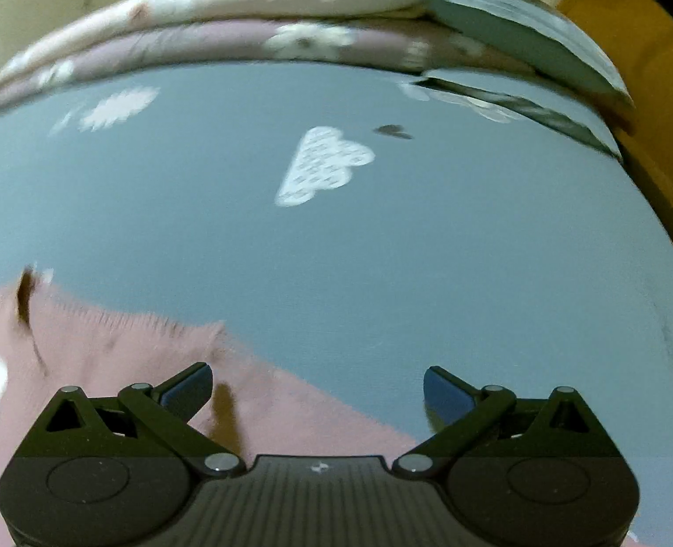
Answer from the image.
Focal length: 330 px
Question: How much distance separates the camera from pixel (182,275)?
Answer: around 20.3 cm

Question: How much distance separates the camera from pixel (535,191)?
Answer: around 30.6 cm

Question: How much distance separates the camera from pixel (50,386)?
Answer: around 13.8 cm

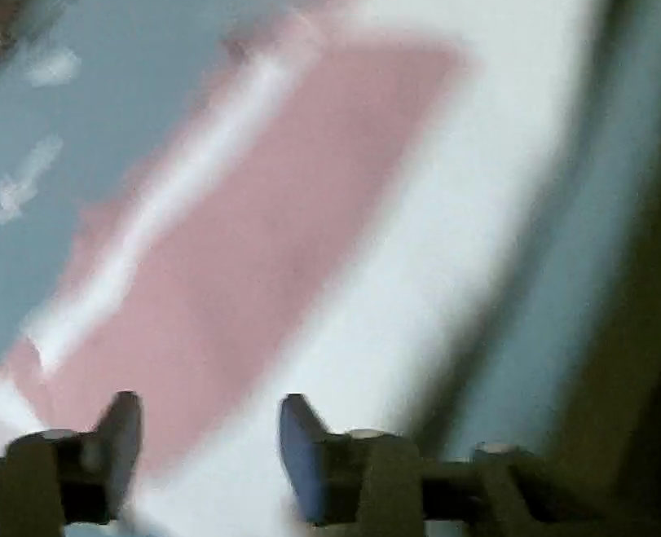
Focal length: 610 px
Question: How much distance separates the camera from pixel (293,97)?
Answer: around 39.7 cm

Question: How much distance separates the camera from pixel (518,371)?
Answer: around 22.0 cm

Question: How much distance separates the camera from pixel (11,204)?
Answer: around 52.1 cm

